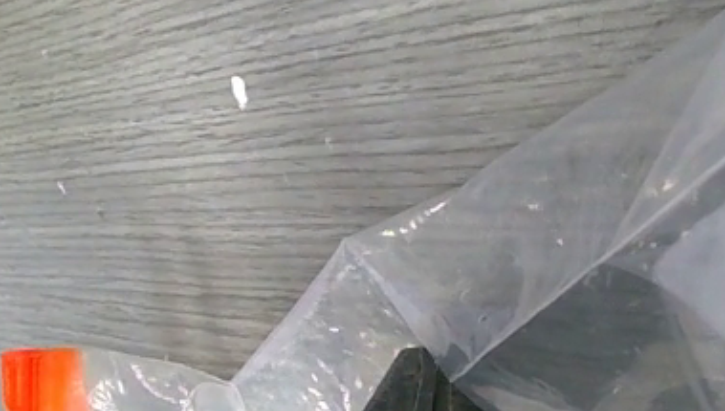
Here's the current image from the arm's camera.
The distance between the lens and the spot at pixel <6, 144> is 22.3 cm.
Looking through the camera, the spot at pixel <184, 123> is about 17.0 cm away.
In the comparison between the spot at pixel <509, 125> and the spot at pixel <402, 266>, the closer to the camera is the spot at pixel <509, 125>.
